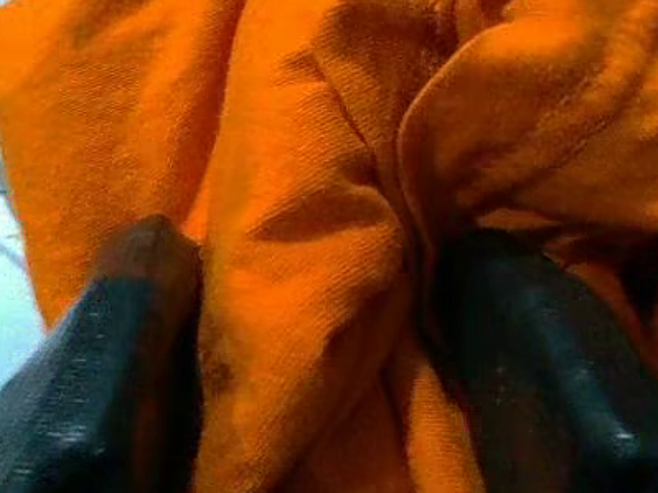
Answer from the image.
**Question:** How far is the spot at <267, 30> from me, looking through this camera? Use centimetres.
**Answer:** I'd estimate 9.6 cm.

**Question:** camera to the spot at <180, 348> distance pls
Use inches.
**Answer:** It's 3.0 in away.

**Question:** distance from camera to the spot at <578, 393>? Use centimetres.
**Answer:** It's 6.6 cm away.

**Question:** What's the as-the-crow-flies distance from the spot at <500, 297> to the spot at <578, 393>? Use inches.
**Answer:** Roughly 0.7 in in a straight line.

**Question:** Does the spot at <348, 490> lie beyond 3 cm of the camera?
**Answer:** Yes.

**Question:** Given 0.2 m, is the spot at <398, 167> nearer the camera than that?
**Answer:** Yes.

